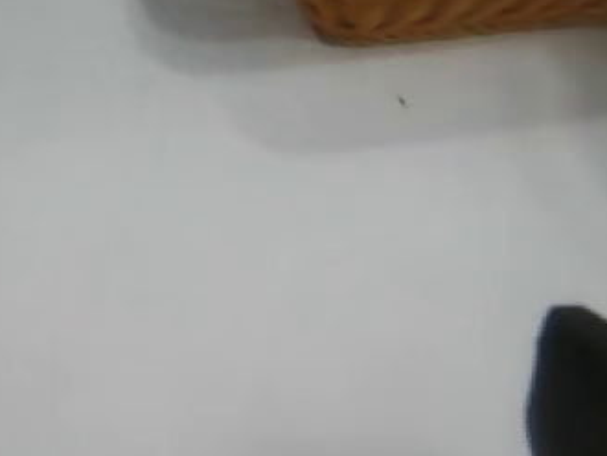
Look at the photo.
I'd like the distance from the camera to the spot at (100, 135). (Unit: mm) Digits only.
398
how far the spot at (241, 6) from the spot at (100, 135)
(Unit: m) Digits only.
0.099
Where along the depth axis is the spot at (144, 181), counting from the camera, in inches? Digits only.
15.3
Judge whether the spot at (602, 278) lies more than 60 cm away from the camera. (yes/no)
no
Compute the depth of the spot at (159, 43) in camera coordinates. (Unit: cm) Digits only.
43.0
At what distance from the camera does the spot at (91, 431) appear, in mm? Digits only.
333
